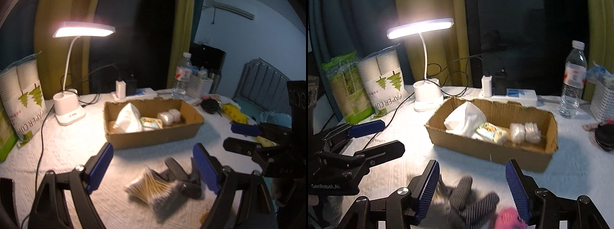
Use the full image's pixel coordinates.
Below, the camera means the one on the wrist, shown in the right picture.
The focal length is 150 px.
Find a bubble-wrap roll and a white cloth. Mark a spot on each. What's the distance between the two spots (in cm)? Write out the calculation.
Bubble-wrap roll: at (528, 132), depth ≈ 30.1 cm
White cloth: at (466, 118), depth ≈ 32.2 cm
Difference across the image ≈ 13.5 cm
Depth difference = 32.2 − 30.1 = 2.1 cm
Straight-line distance = √(difference across the image² + depth difference²) = √(13.5² + 2.1²) = 13.7 cm
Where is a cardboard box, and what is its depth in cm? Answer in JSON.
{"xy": [489, 151], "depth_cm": 27.0}
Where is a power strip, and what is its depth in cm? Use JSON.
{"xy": [513, 93], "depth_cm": 46.9}
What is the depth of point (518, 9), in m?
0.630
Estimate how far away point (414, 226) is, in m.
0.193
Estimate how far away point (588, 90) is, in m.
0.752
